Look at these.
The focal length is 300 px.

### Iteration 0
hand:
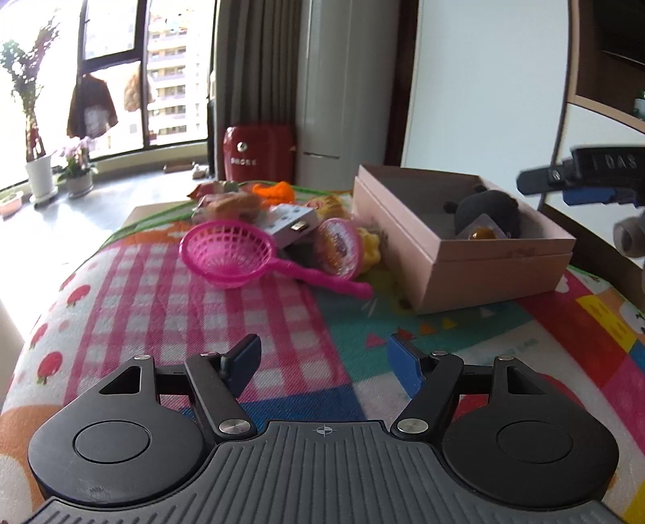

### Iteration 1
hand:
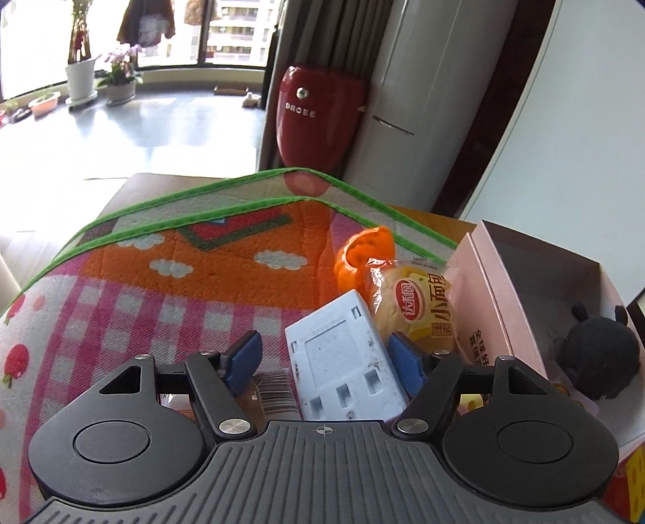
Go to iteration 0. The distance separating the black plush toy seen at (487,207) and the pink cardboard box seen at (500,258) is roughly 10.3 cm.
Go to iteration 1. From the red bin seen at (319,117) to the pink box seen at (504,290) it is 77.4 cm.
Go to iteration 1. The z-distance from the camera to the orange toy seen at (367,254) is 20.5 cm.
